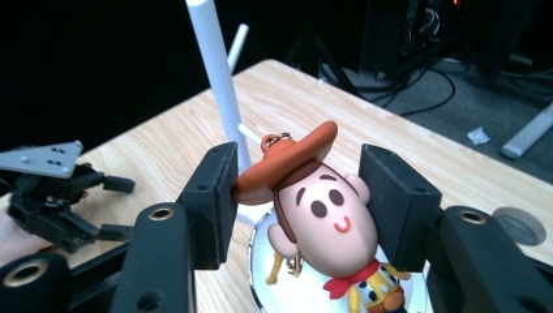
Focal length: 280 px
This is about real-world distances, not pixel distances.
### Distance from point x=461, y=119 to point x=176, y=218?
From point x=176, y=218 to point x=461, y=119 it is 61.0 inches.

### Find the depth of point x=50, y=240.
The z-distance from the camera to point x=50, y=240 is 12.2 inches.

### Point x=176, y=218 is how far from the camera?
The camera is separated from point x=176, y=218 by 2.6 inches.

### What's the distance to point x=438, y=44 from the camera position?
The scene depth at point x=438, y=44 is 62.4 inches.

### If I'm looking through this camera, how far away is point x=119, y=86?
Measured from the camera, point x=119, y=86 is 27.7 inches away.

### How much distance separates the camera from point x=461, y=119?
Seen from the camera, point x=461, y=119 lies at a depth of 52.0 inches.

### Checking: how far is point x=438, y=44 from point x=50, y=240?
Measured in 3D, the distance from point x=438, y=44 to point x=50, y=240 is 73.6 inches.

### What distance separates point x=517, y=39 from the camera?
Measured from the camera, point x=517, y=39 is 43.8 inches away.

